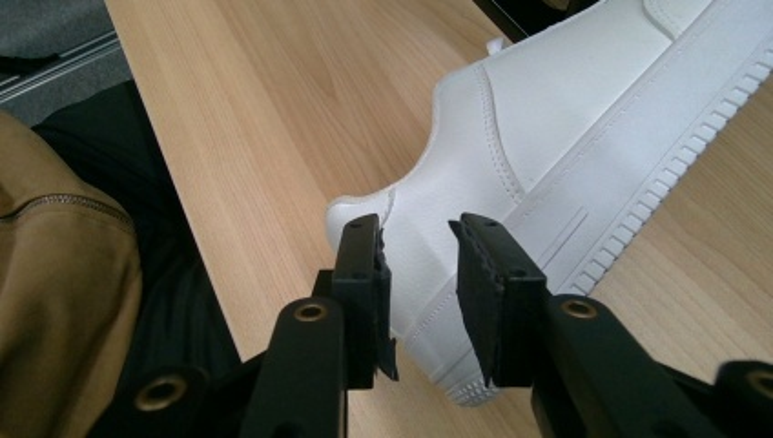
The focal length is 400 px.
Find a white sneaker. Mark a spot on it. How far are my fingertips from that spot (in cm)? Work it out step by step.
Where the fingertips would meet: at (417, 242), depth ≈ 11.2 cm
White sneaker: at (580, 117), depth ≈ 14.5 cm
Forward = object depth − fingertip depth = 14.5 − 11.2 = 3.3 cm
Right of the fingertips ≈ 6.3 cm
Down from the fingertips ≈ -4.4 cm
Distance = √(forward² + right² + down²) = √(3.3² + 6.3² + (-4.4)²) = 8.4 cm
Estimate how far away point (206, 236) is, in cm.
24.2
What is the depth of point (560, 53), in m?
0.160
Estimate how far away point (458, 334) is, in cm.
13.6
